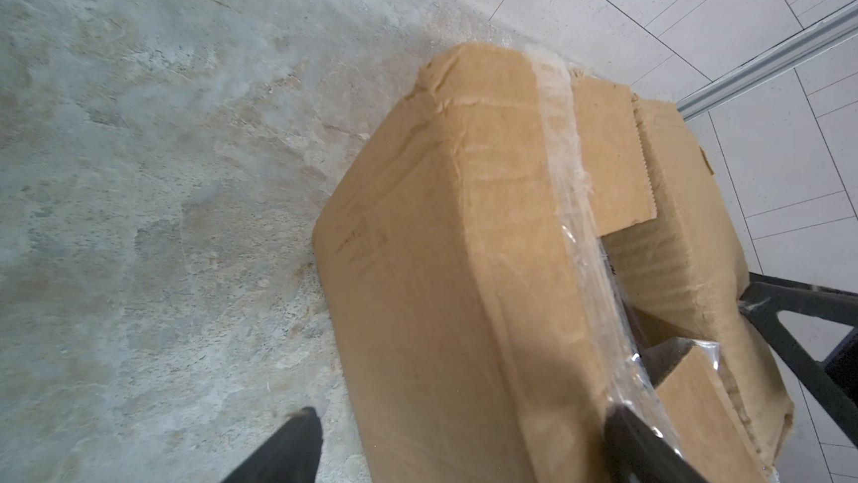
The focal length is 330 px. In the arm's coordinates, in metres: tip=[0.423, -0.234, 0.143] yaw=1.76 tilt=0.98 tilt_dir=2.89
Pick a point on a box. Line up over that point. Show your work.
Box: at (478, 379)
Where the gripper would land: (458, 425)
Gap right in the picture ≈ -0.001 m
Gap up in the picture ≈ 0.011 m
Picture right, in the arm's axes = (cos(yaw), sin(yaw)) = (cos(1.76), sin(1.76)) = (-0.188, 0.982)
Picture up, in the arm's axes = (-sin(yaw), cos(yaw)) = (-0.982, -0.188)
Move = gap right × picture right + gap up × picture up = -0.001 × (-0.188, 0.982) + 0.011 × (-0.982, -0.188) = (-0.011, -0.003) m
Target = tip + move = (0.423, -0.234) + (-0.011, -0.003) = (0.412, -0.237) m
Length of the move = √((-0.011)² + (-0.003)²) = 0.011 m
Lined up to begin with (within 0.02 m)? 0.011 < 0.02, so yes
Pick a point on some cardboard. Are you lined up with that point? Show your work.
Cardboard: at (677, 261)
Where the gripper would land: (458, 425)
Gap right in the picture ≈ 0.115 m
Gap up in the picture ≈ 0.059 m
Picture right, in the arm's axes = (cos(yaw), sin(yaw)) = (cos(1.76), sin(1.76)) = (-0.188, 0.982)
Picture up, in the arm's axes = (-sin(yaw), cos(yaw)) = (-0.982, -0.188)
Move = gap right × picture right + gap up × picture up = 0.115 × (-0.188, 0.982) + 0.059 × (-0.982, -0.188) = (-0.080, 0.102) m
Target = tip + move = (0.423, -0.234) + (-0.080, 0.102) = (0.343, -0.132) m
Length of the move = √((-0.080)² + 0.102²) = 0.130 m
Lined up (within 0.02 m)? 0.130 ≥ 0.02, so no
